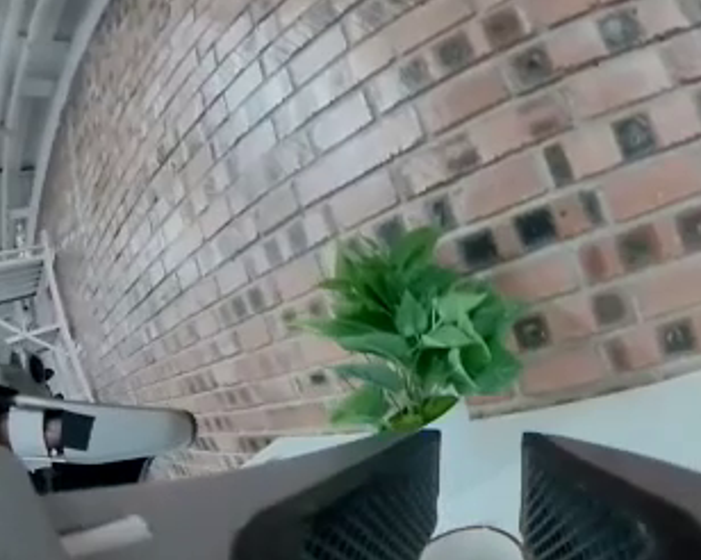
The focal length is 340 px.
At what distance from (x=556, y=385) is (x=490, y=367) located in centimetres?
15.4

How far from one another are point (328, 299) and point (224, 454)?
71.0cm

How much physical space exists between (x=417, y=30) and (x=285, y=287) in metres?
0.454

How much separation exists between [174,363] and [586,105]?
3.758ft

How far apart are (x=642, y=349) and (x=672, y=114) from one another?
10.70 inches

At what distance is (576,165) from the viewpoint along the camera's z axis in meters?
0.305

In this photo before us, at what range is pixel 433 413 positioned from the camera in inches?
12.84

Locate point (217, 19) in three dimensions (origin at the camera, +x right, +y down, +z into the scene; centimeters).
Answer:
(-31.8, -52.4, 65.0)

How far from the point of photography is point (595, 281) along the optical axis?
1.039ft

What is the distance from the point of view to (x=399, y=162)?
1.462ft

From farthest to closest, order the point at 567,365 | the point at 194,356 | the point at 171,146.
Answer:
the point at 194,356, the point at 171,146, the point at 567,365

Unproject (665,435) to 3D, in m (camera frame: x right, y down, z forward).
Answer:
(0.282, 0.160, 0.220)

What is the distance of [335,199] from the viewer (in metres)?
0.523

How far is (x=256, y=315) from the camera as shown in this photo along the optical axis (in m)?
0.708

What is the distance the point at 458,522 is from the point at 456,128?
0.443 metres

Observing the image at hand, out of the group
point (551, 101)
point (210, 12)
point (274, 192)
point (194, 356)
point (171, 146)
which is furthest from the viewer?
point (194, 356)

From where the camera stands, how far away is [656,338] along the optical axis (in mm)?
281

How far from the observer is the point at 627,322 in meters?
0.301

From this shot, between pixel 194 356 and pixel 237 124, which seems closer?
pixel 237 124

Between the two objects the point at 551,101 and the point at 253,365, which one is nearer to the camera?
the point at 551,101

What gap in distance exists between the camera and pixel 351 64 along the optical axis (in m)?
0.463

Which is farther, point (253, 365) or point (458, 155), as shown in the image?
point (253, 365)

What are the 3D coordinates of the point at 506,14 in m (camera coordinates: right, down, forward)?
(0.158, -0.318, 0.316)
